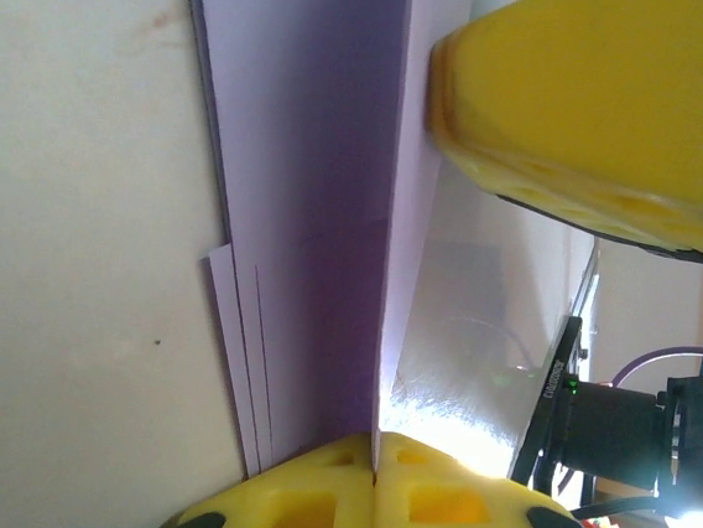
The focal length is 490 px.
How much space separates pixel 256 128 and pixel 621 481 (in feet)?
1.106

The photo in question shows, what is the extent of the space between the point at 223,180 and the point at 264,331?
0.080ft

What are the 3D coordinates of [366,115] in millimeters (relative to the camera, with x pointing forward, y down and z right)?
(92, -28, 3)

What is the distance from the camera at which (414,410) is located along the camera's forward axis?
0.135 meters

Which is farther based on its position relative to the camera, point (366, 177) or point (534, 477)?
point (534, 477)

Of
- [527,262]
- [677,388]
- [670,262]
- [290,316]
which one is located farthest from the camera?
[670,262]

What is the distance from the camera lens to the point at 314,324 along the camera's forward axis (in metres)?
0.087

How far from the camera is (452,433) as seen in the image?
0.168m

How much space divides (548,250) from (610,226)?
0.678ft

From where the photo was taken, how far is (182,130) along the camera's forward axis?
0.203ft

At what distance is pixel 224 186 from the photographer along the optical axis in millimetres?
67

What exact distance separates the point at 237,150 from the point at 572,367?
38.4 cm

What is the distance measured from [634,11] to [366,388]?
0.080 meters

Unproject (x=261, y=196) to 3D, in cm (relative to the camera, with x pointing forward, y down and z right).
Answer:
(7.2, -1.0, -1.3)

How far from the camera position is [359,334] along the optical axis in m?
0.100

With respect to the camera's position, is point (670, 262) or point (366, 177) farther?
point (670, 262)

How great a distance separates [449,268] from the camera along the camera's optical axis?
146mm

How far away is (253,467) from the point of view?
7.8cm

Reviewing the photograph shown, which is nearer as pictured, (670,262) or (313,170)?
(313,170)

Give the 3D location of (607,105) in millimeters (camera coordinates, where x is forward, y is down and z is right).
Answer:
(57, -19, 30)

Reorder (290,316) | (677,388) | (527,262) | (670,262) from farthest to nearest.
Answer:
(670,262), (677,388), (527,262), (290,316)

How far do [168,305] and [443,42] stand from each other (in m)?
0.050

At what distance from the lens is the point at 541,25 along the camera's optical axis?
0.058 m
